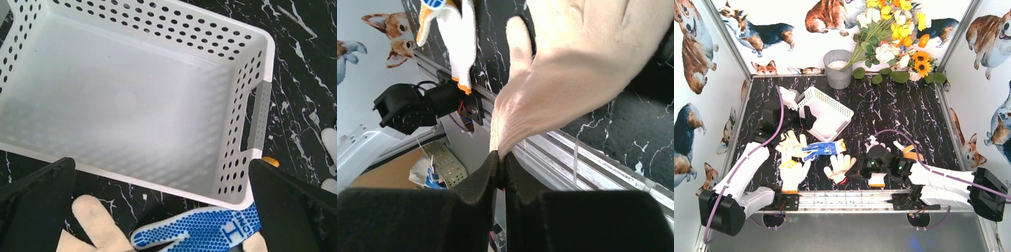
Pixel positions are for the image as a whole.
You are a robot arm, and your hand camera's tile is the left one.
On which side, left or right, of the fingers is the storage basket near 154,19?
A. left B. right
A
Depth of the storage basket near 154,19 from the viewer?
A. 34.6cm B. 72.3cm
A
